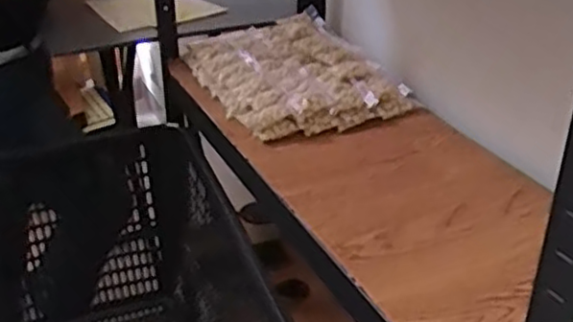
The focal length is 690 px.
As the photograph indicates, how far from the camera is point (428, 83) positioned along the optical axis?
4.008 feet

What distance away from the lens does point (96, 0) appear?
4.735ft

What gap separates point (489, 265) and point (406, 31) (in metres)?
0.591

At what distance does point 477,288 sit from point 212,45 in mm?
647

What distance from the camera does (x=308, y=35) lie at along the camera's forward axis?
3.924 ft

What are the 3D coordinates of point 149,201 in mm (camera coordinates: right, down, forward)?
(-243, 72, 1227)

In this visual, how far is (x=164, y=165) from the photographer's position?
1200 millimetres

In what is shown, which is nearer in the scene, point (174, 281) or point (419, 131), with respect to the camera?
point (419, 131)

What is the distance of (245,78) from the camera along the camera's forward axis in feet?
3.501

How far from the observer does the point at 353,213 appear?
81.8 centimetres

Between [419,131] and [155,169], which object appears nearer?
[419,131]

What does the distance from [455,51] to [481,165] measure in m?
0.358

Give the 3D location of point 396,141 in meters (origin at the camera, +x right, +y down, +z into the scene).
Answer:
(0.155, -0.028, 0.974)

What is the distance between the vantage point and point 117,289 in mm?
1224

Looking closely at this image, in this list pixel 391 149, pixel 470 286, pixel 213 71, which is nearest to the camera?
pixel 470 286

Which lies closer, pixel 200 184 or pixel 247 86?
pixel 247 86

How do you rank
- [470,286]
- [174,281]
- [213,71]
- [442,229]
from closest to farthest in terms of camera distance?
[470,286]
[442,229]
[213,71]
[174,281]

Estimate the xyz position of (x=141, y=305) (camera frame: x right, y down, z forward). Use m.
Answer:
(-0.258, 0.258, 1.229)

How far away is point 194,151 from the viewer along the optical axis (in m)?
1.189

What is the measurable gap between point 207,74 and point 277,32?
17.7 centimetres

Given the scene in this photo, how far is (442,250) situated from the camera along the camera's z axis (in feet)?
2.496

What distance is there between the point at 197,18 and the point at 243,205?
38.5cm

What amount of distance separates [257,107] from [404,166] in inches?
8.83
